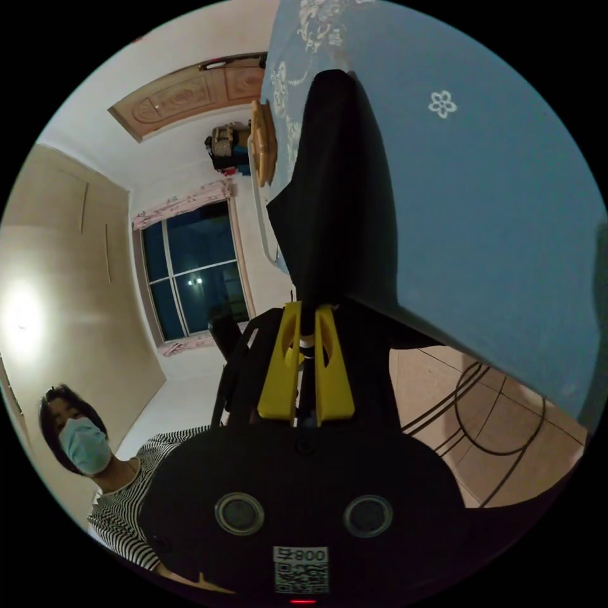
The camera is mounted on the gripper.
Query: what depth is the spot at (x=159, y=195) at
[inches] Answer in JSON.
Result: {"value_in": 136.8}
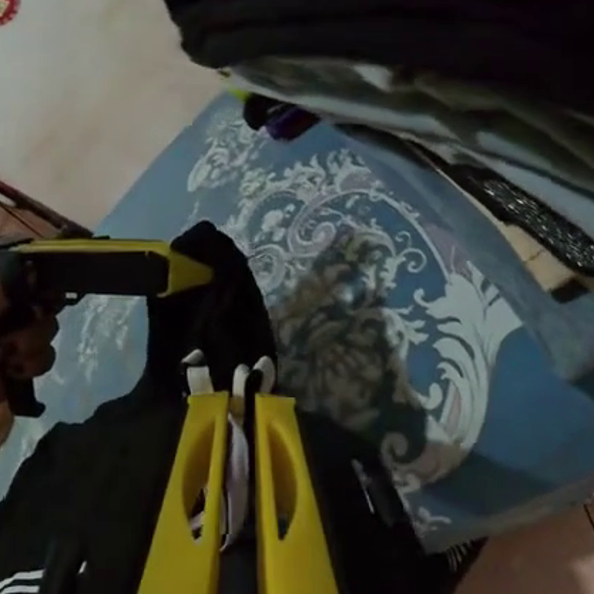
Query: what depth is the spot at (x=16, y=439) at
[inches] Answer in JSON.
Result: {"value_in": 56.3}
